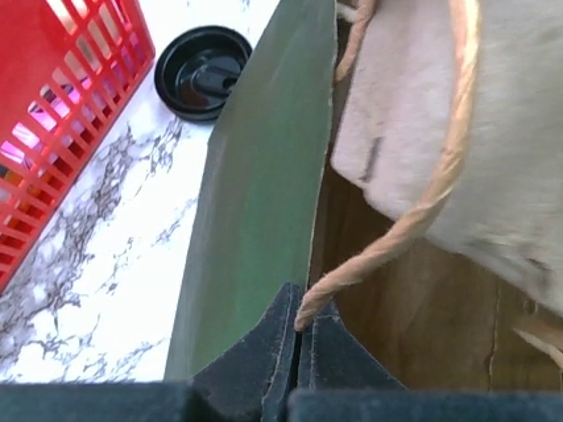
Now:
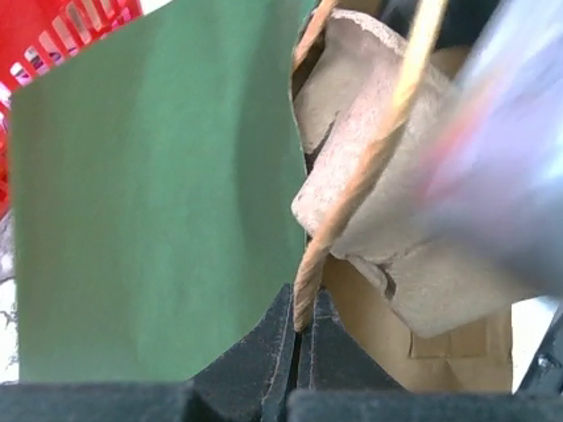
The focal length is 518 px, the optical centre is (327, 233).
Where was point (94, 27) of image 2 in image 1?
[104, 55]
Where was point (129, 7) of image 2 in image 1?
[136, 30]
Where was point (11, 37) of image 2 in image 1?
[24, 79]
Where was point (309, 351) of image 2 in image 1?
on the gripper
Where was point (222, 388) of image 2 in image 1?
on the gripper
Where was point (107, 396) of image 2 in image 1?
on the gripper
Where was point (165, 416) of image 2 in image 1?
on the gripper
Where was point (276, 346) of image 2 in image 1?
on the gripper
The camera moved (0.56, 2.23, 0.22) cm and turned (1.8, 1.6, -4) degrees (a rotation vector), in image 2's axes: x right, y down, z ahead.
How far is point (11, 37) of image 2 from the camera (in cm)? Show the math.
Match in image 1: (24, 79)
Lens distortion: small
Corrected for the turn = (24, 79) rotated by (-1.8, -1.6, 4) degrees = (18, 73)
Shift in y = 73 - 37 = 36 px
Pixels from centre = 73 - 233 = -160 px
Depth = (focal length * move down - pixels from centre * move ahead) / shift = (518 * 2.23 - (-160) * 0.22) / 36 = (1155.14 - (-35.2)) / 36 = 1190.34 / 36 = 33.1 cm
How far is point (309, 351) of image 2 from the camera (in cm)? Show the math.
Match in image 1: it moves with the camera, so can't triangulate
Estimated depth ≈ 9.6 cm
